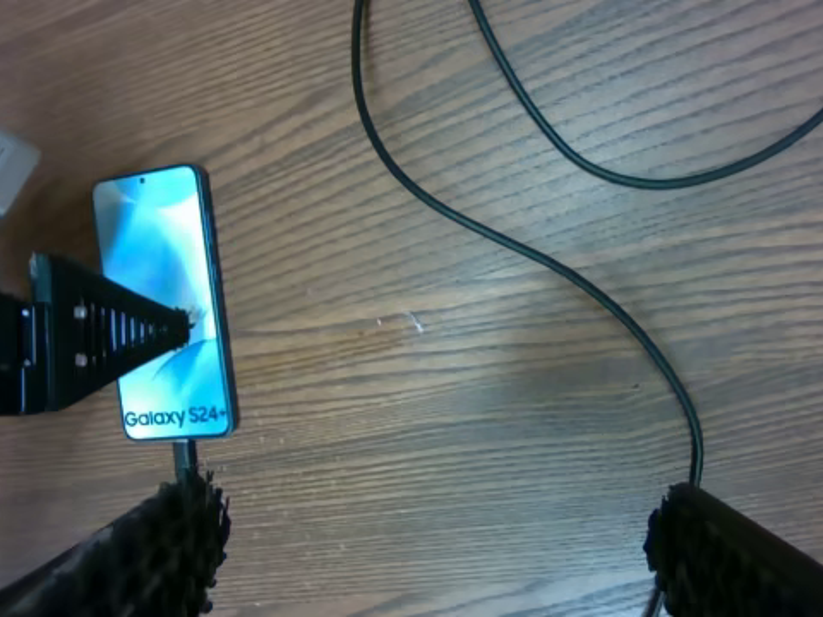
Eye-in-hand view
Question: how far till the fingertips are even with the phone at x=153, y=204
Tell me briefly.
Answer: To be level with the phone at x=153, y=204, the gripper must still advance 9.5in.

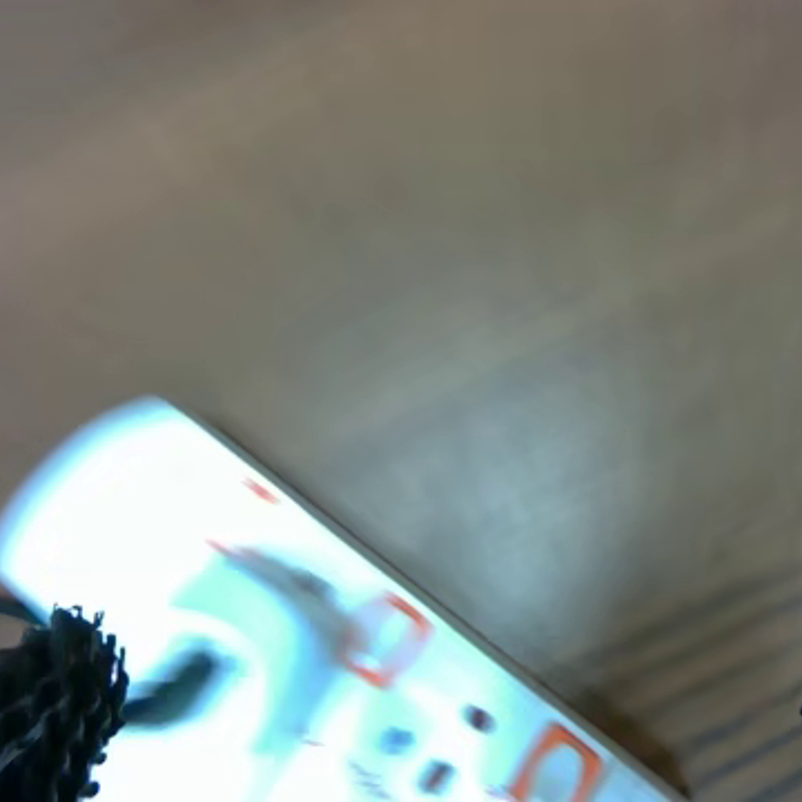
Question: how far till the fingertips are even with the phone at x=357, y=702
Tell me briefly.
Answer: To be level with the phone at x=357, y=702, the gripper must still advance 2.4in.

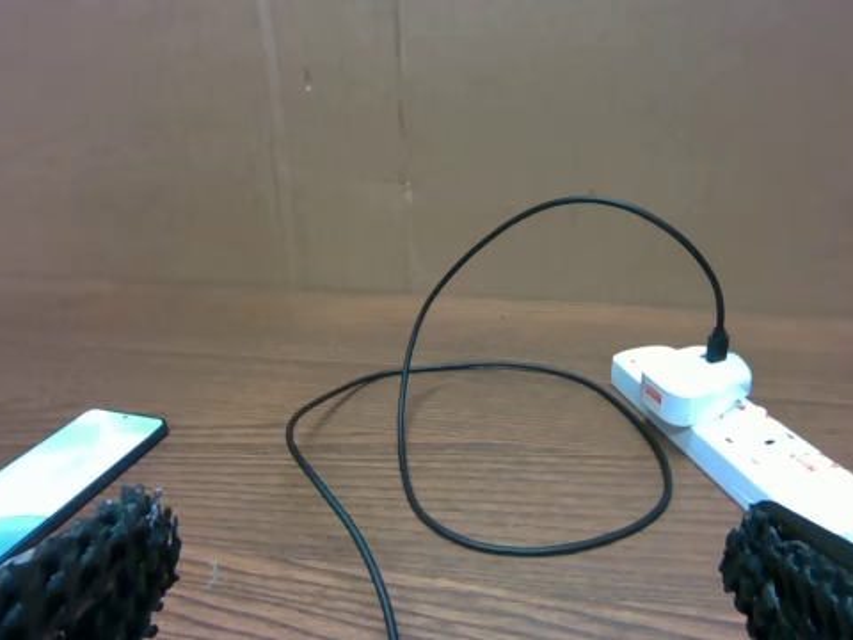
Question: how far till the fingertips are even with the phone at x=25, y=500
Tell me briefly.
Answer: To be level with the phone at x=25, y=500, the gripper must still advance 8.0in.

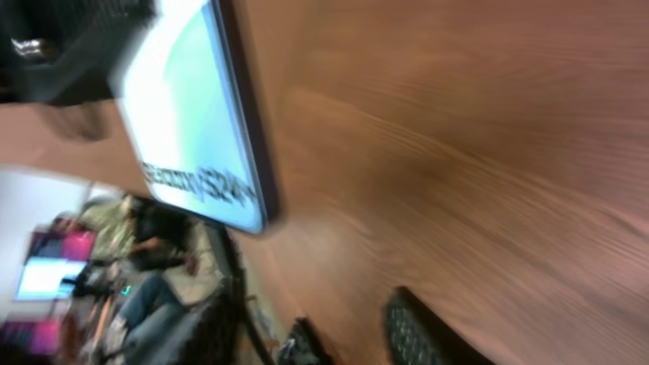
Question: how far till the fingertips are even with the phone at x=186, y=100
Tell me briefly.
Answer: To be level with the phone at x=186, y=100, the gripper must still advance 1.1in.

